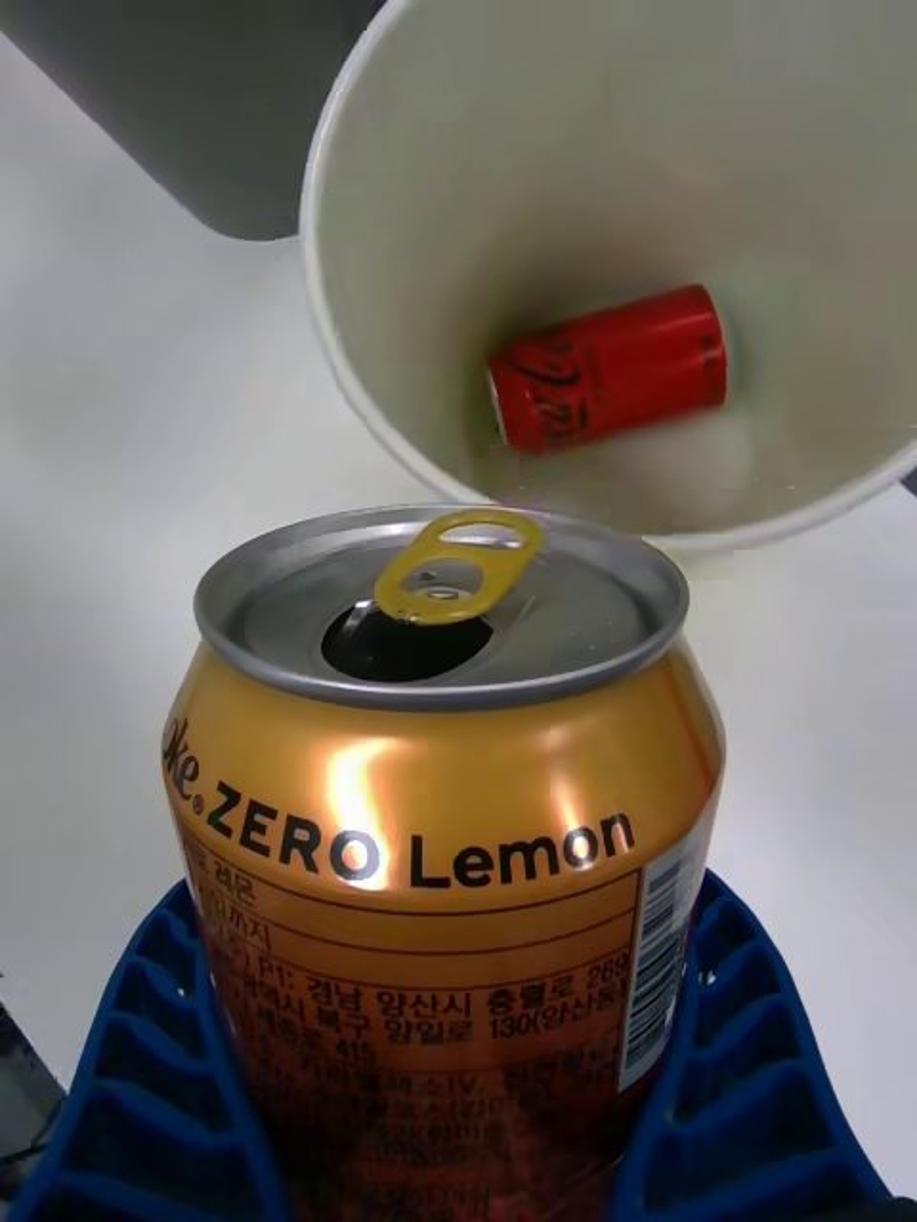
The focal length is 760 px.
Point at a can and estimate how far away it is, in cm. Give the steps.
Pixel: (669, 354)
Opposite edges: (496, 404), (722, 341)
Span in the image = √((722 - 496)² + (404 - 341)²) = 235 px
Physical span ≈ 11.3 cm
Distance from the camera = focal length · physical span / span in the image = 760 · 11.3 / 235 = 36.5 cm
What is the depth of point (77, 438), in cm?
50.8
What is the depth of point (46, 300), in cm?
52.5
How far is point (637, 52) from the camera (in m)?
0.264
